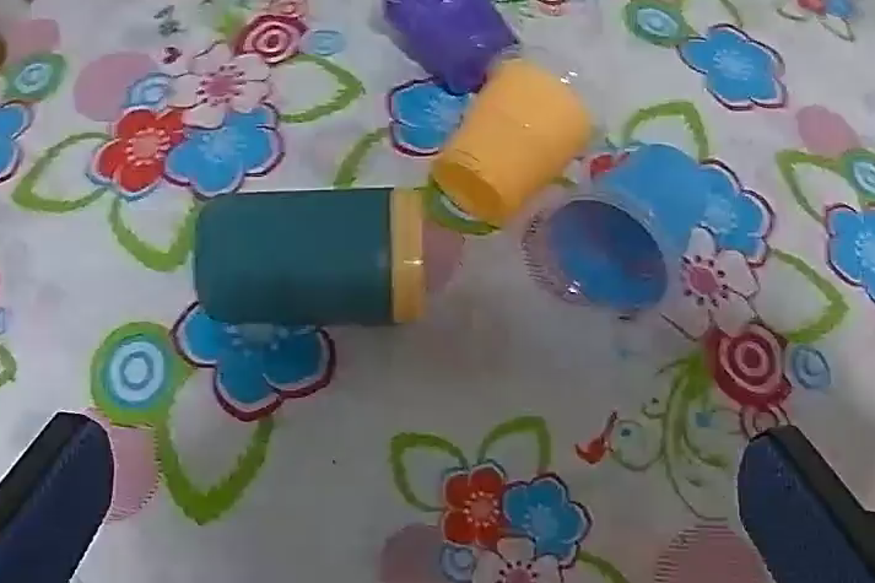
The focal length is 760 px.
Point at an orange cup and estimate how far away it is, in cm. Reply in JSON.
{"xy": [525, 125], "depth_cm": 39.4}
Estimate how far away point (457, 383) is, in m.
0.37
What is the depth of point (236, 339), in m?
0.38
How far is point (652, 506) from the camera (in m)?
0.33
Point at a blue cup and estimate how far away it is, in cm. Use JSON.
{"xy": [614, 241], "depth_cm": 38.8}
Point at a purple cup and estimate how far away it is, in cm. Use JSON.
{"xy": [437, 9], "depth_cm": 45.6}
